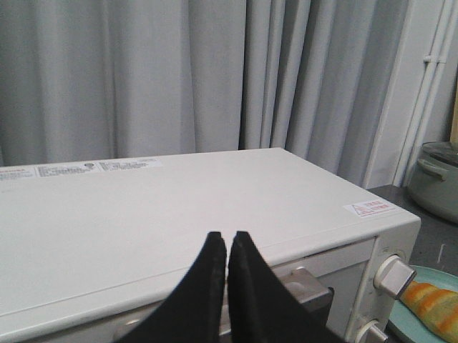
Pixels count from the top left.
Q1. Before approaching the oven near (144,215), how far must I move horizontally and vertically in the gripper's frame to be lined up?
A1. Left 2.5 in, down 2.6 in.

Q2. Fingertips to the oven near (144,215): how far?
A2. About 6.6 in.

